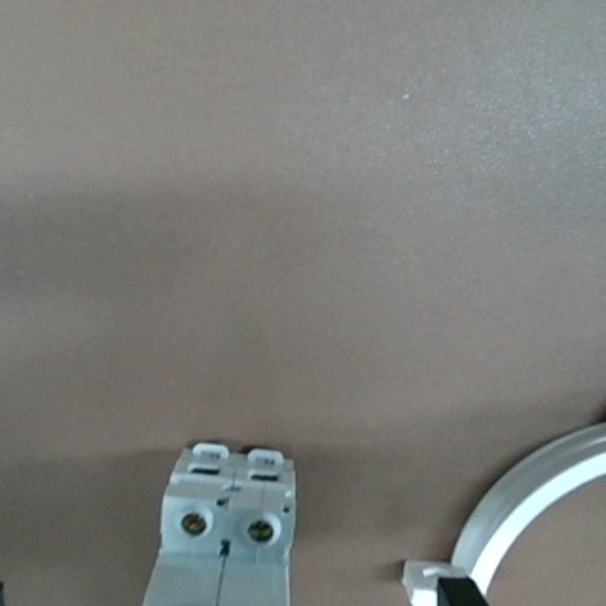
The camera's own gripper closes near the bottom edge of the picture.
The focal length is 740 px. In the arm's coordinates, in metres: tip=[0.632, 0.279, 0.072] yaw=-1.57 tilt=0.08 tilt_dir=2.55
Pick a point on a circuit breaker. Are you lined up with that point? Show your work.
Circuit breaker: pixel (216, 603)
Going straight down, the gripper lands at: (233, 529)
Offset right in the image ~ -0.003 m
Offset up in the image ~ -0.012 m
Image right, in the arm's axes = (cos(yaw), sin(yaw)) = (cos(-1.57), sin(-1.57)) = (0.001, -1.000)
Image up, in the arm's axes = (-sin(yaw), cos(yaw)) = (1.000, 0.001)
Move = offset right * image right + offset up * image up = -0.003 * (0.001, -1.000) + (-0.012) * (1.000, 0.001) = (-0.012, 0.003) m
New position = tip + move = (0.632, 0.279) + (-0.012, 0.003) = (0.620, 0.282) m
Length of the move = sqrt((-0.012)**2 + 0.003**2) = 0.012 m
Lined up (within 0.02 m)? 0.012 < 0.02, so yes
